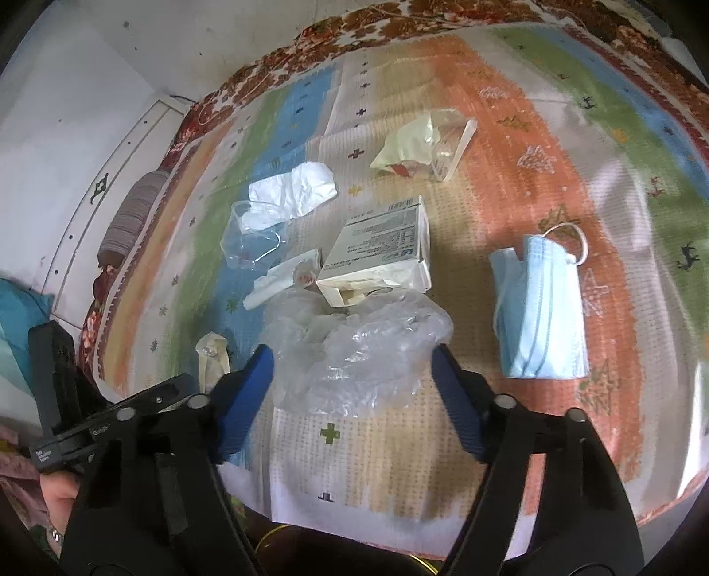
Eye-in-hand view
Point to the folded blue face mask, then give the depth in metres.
541,309, 0.117 m
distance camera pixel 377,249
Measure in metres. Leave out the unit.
0.178
